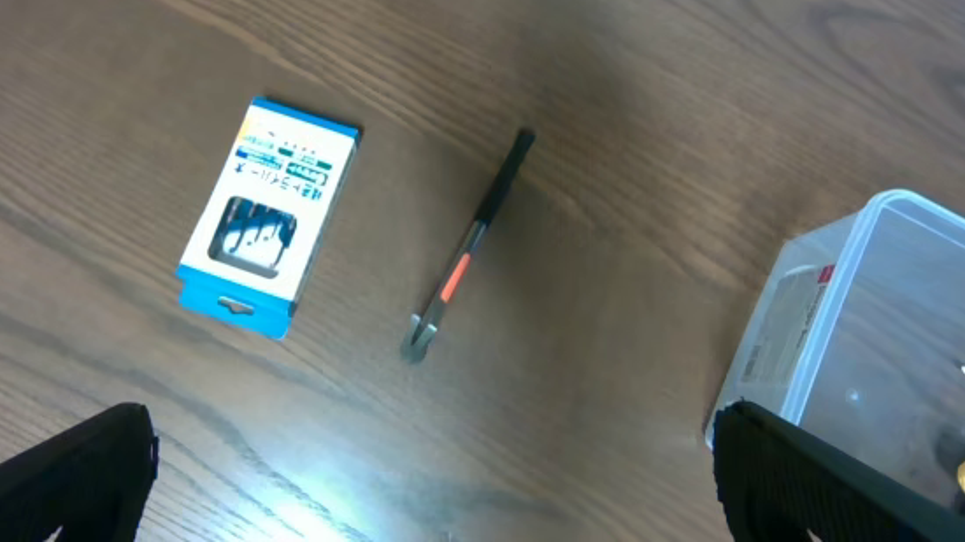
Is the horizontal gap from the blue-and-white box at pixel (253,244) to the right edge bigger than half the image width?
yes
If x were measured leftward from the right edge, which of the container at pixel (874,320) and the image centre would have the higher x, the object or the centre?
the centre
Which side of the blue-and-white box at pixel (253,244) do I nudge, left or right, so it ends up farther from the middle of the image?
right
